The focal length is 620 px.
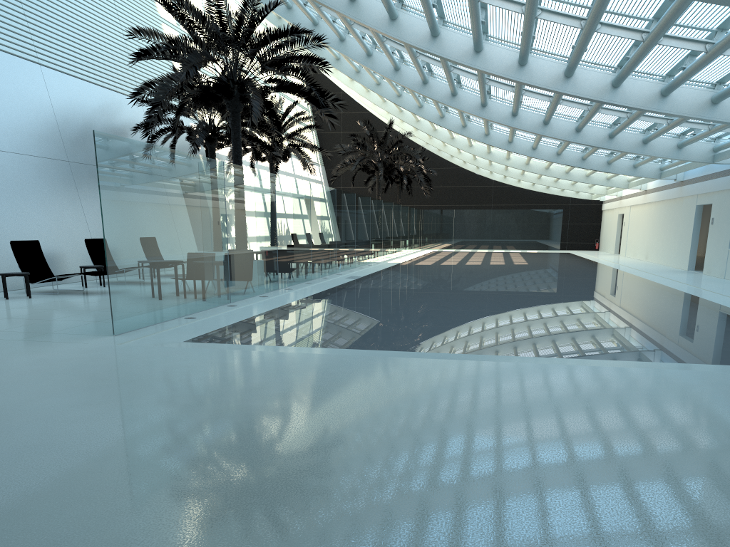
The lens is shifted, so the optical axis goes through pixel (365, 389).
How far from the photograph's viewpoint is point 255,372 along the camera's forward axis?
6.43m

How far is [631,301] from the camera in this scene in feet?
43.3

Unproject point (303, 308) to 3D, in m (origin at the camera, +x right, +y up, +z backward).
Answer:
(-1.18, 1.53, -11.86)

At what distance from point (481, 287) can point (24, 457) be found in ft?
44.8

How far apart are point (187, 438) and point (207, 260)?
7.44 m

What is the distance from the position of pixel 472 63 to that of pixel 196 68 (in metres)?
5.65

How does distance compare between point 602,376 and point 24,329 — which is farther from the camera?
point 24,329

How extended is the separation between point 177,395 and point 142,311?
4166mm

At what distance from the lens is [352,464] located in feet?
13.0

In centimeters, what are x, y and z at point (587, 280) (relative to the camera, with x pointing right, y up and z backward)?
(664, 326, -1860)

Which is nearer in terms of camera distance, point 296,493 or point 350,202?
point 296,493

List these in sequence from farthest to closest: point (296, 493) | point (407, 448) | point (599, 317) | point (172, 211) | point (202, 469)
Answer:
point (599, 317) → point (172, 211) → point (407, 448) → point (202, 469) → point (296, 493)

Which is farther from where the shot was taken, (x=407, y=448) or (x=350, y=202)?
(x=350, y=202)

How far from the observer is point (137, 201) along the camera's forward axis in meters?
8.91

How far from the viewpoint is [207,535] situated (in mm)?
3042

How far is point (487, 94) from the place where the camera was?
1856cm

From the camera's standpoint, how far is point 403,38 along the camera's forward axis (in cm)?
1305

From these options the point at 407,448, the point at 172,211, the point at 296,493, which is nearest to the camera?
the point at 296,493

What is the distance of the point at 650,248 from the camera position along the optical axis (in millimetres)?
28035

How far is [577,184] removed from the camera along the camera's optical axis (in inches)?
1387

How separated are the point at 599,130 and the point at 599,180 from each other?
1230 centimetres

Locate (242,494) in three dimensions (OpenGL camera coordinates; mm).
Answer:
(-689, -596, -3504)

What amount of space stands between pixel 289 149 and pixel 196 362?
68.7ft
